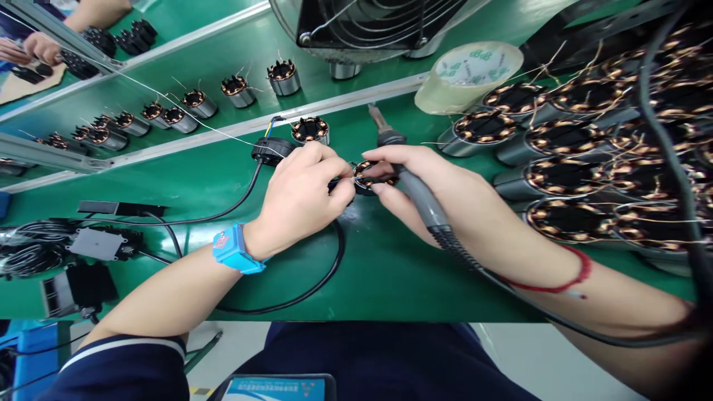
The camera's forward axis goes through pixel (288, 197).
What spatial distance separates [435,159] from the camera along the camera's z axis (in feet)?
0.385

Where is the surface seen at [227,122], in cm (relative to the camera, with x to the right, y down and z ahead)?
(-13.4, -22.0, 38.2)

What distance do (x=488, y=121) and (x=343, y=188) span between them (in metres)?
0.206

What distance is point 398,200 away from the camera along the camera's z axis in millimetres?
145

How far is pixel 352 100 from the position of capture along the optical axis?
0.285 metres

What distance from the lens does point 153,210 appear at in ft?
1.100

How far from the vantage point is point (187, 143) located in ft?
1.214

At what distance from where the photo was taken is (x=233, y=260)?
14.6 centimetres

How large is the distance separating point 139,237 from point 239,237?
28.6cm

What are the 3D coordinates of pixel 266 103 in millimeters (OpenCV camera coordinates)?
(-43, -255, 353)

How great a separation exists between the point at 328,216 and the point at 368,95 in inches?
11.64

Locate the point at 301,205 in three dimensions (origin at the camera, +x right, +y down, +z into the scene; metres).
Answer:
(0.010, 0.009, 0.136)

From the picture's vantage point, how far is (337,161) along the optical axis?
0.149 metres

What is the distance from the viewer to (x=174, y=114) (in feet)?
1.162

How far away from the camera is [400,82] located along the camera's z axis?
0.925 ft
